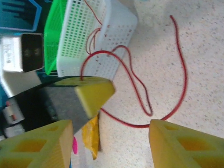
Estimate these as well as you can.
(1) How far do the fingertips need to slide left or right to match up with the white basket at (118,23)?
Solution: Seen from the wrist camera, the white basket at (118,23) is offset from the fingertips by 0.018 meters right.
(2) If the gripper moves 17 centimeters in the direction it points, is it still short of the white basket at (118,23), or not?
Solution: Yes.
